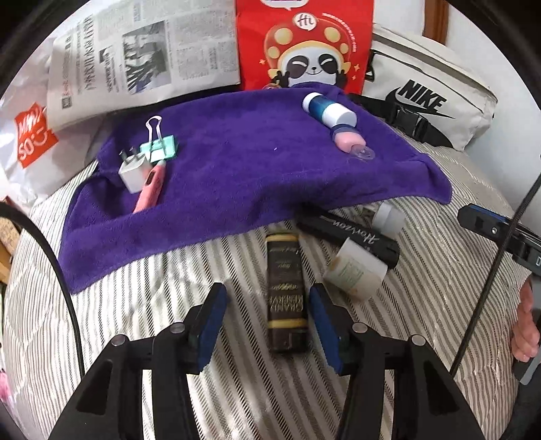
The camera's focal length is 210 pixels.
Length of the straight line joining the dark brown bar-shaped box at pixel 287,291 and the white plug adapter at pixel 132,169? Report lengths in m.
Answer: 0.166
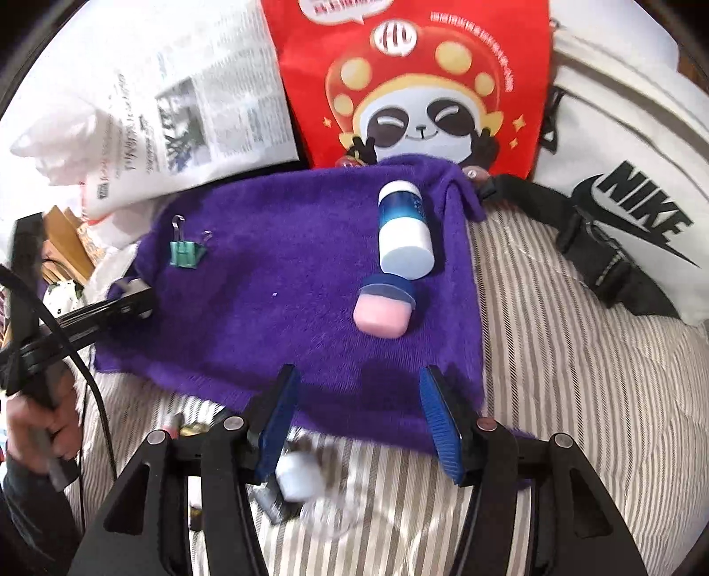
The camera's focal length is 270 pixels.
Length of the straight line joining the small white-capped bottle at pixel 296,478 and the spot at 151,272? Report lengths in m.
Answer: 0.261
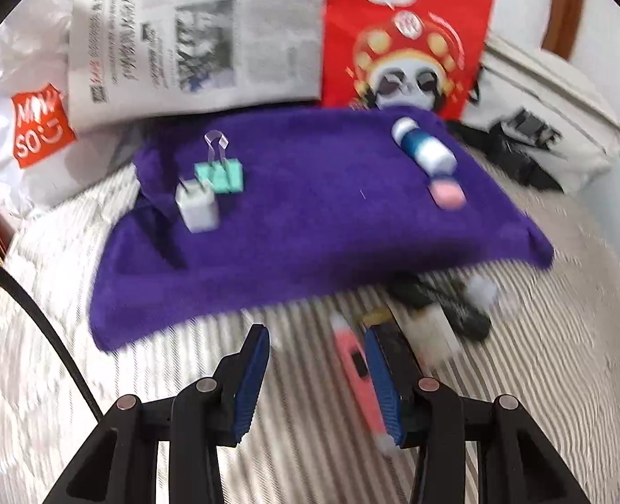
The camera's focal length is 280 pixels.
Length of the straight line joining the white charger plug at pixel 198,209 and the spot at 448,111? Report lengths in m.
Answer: 0.362
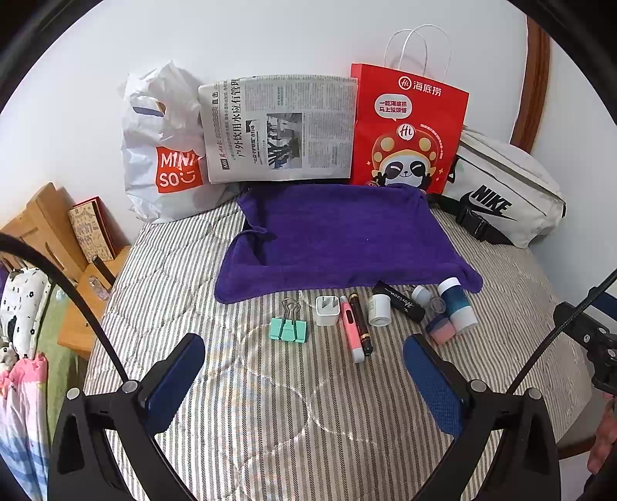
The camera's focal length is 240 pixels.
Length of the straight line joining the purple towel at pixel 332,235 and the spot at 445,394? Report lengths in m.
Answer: 0.330
